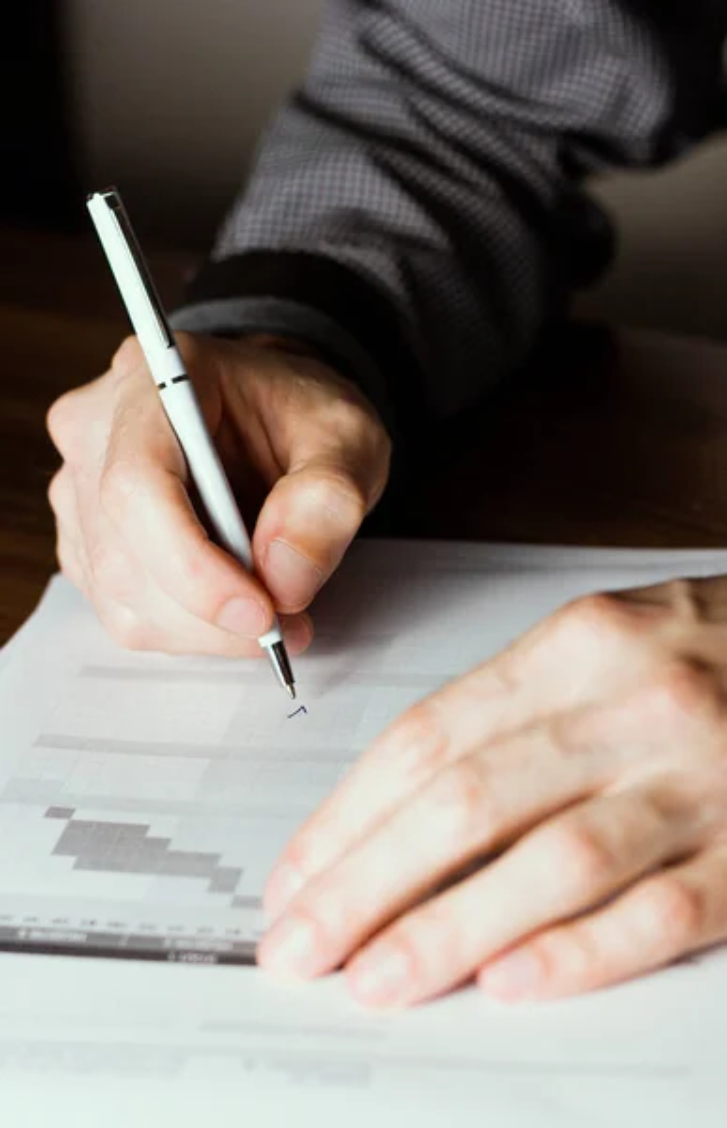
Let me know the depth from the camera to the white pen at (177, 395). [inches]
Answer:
20 inches
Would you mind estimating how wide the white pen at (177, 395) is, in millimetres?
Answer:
8 millimetres
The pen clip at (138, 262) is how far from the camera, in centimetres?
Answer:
49 centimetres
